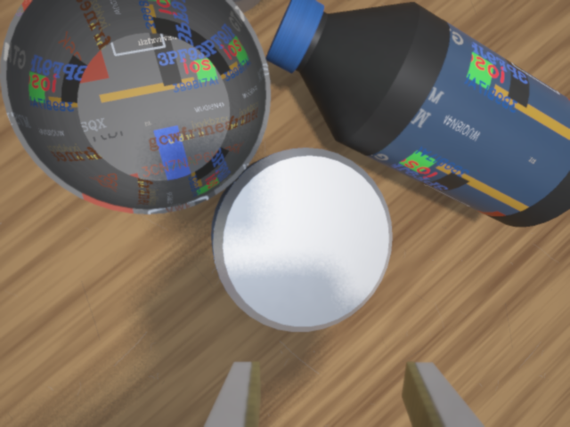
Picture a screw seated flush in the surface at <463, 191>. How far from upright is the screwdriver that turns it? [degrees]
73 deg
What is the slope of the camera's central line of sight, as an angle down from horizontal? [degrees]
76 deg
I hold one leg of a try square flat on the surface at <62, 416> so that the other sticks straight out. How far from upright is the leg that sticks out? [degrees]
0 deg
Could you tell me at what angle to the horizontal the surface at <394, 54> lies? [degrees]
34 deg
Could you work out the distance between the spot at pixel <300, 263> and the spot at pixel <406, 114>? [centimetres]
7.6 cm
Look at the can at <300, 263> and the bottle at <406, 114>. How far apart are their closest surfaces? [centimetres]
0.5 cm
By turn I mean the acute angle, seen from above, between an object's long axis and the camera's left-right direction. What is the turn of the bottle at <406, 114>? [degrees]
23 deg
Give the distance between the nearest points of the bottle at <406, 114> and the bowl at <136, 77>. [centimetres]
0.5 cm
